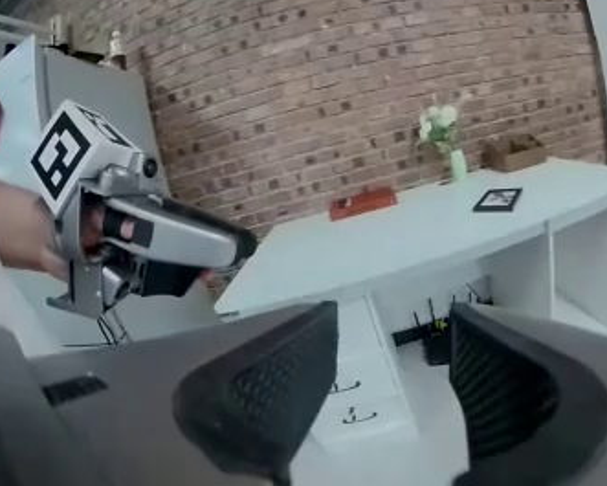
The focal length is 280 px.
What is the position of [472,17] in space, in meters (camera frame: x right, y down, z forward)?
(0.652, -0.929, 0.752)

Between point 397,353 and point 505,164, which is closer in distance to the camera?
point 505,164

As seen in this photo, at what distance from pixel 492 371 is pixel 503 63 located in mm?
1320

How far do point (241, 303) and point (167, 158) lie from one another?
840 millimetres

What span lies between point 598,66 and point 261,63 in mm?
1671

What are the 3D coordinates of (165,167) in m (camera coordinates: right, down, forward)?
(-0.621, -0.302, 1.219)

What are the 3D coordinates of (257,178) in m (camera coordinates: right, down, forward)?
(-0.196, -0.259, 1.169)

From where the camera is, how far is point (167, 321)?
1.070 meters

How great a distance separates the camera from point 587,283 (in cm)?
74.3

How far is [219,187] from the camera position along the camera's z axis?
1.211 meters

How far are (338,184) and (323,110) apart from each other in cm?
30.5

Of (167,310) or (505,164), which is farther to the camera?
(167,310)

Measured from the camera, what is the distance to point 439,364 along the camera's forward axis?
111.0 cm

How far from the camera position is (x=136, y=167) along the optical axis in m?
0.240

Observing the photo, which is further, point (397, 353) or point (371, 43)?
point (397, 353)

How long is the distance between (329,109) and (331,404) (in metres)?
1.037

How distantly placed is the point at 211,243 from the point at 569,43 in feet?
5.345

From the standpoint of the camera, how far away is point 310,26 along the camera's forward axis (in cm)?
90.0

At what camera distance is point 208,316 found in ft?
4.419

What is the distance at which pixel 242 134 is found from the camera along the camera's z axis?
3.640 ft

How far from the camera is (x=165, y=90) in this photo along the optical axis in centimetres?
109.4
